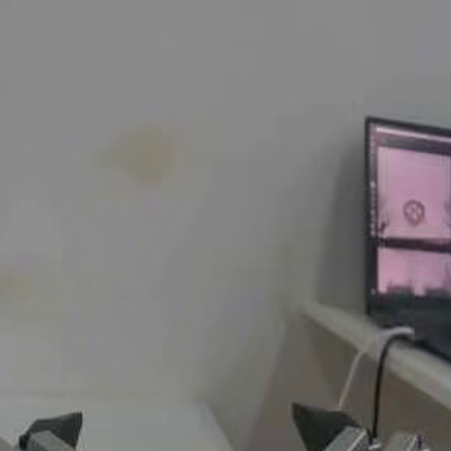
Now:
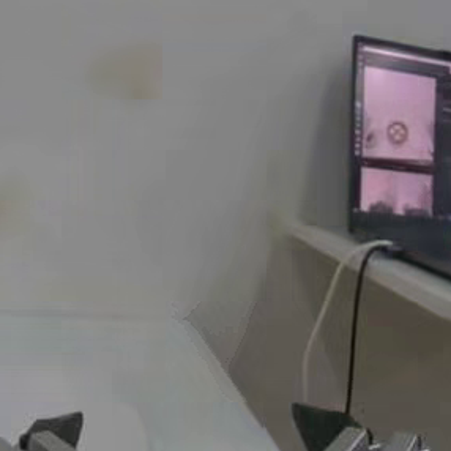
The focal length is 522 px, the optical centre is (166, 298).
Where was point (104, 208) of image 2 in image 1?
[116, 289]
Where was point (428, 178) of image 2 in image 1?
[448, 257]
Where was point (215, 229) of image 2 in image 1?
[228, 308]
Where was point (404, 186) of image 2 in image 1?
[423, 266]
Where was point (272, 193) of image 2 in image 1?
[286, 271]
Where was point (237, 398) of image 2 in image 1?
out of view
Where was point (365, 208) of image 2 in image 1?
[383, 289]
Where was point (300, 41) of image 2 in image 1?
[312, 123]
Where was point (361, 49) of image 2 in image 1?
[374, 130]
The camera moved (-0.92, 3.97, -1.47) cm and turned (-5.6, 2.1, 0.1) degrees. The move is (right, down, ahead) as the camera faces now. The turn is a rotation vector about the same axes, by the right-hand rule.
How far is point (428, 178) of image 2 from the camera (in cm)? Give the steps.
Match in image 1: (448, 257)
Lens distortion: small
Corrected for the turn = (448, 257) rotated by (5.6, -2.1, -0.1) degrees = (427, 206)
Disparity in y = 206 − 178 = 28 px
Pixels from centre = 206 − 298 = -92 px
Depth = (focal length × move down − pixels from centre × move ahead) ÷ disparity = (522 × 3.97 − (-92) × (-1.47)) ÷ 28 = (2072.34 − 135.24) ÷ 28 = 1937.1 ÷ 28 = 69.2 cm
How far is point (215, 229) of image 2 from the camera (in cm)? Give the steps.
Match in image 1: (228, 308)
Lens distortion: small
Corrected for the turn = (228, 308) rotated by (5.6, -2.1, -0.1) degrees = (209, 257)
Disparity in y = 257 − 229 = 28 px
Pixels from centre = 257 − 298 = -41 px
Depth = (focal length × move down − pixels from centre × move ahead) ÷ disparity = (522 × 3.97 − (-41) × (-1.47)) ÷ 28 = (2072.34 − 60.27) ÷ 28 = 2012.07 ÷ 28 = 71.9 cm
